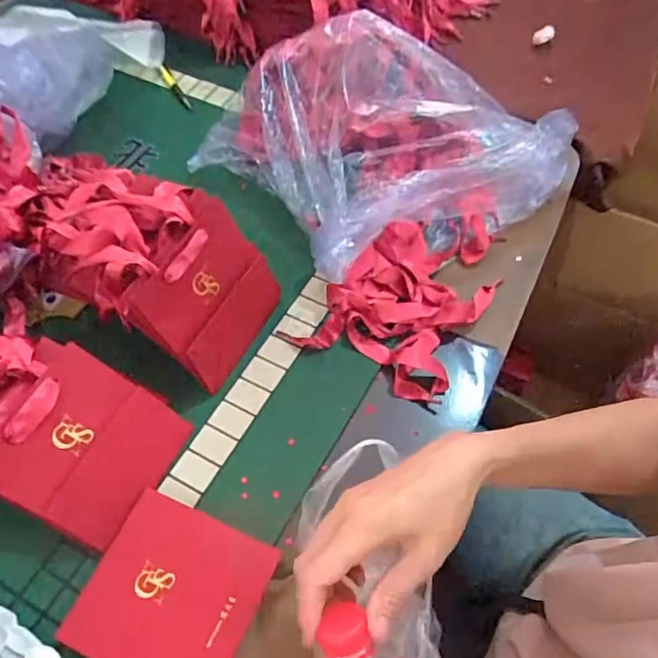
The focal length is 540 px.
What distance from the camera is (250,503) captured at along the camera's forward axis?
0.481 m

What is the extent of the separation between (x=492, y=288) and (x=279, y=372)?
0.843 ft

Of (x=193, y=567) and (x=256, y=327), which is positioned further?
(x=256, y=327)

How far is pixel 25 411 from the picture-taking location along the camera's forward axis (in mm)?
440

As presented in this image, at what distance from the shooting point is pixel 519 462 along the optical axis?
0.349m

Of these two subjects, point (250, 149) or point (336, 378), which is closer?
point (336, 378)

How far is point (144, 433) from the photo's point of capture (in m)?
0.496

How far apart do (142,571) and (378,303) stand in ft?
1.134

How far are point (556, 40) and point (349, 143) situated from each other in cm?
51.8

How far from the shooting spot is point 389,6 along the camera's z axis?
0.829 meters

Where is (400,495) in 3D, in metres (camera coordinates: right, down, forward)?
(0.043, 0.102, 0.320)

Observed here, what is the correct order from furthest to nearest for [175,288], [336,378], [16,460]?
[336,378] → [175,288] → [16,460]

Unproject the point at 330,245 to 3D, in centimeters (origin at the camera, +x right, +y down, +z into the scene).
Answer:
(0.0, -8.6, 59.2)

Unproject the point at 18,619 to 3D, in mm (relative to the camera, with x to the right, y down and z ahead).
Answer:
(-260, 243, 417)

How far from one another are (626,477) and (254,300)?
37.2cm

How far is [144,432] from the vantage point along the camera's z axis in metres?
0.496

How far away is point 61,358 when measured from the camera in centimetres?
47.9

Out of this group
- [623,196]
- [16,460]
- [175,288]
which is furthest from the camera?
[623,196]

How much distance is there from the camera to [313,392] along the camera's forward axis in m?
0.544

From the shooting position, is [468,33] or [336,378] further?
[468,33]

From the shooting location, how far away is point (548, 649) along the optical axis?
0.431 metres

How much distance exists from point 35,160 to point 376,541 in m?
0.579

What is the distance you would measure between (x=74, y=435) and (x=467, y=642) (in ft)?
1.415
